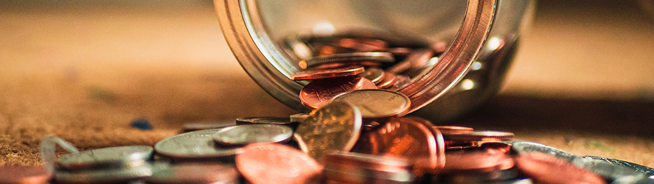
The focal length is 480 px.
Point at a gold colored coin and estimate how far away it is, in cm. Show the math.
Position in the image: (329, 129)
Endpoints: (299, 145), (360, 114)
Apparent size = sqrt((360 - 299)^2 + (145 - 114)^2) = 68 px
Real size: about 1.7 cm
Distance from the camera = focal length * real size / apparent size = 480 * 1.7 / 68 = 12.0 cm
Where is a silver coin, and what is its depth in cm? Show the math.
Position in the image: (106, 157)
Endpoints: (57, 162), (152, 153)
Apparent size = sqrt((152 - 57)^2 + (162 - 153)^2) = 95 px
Real size: about 2.1 cm
Distance from the camera = focal length * real size / apparent size = 480 * 2.1 / 95 = 10.6 cm
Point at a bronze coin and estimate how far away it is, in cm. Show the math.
Position in the image: (403, 143)
Endpoints: (361, 135), (443, 150)
Apparent size = sqrt((443 - 361)^2 + (150 - 135)^2) = 83 px
Real size: about 2.0 cm
Distance from the camera = focal length * real size / apparent size = 480 * 2.0 / 83 = 11.6 cm
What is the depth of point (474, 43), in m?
0.13
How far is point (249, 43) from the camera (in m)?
0.15
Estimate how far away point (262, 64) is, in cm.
15.6
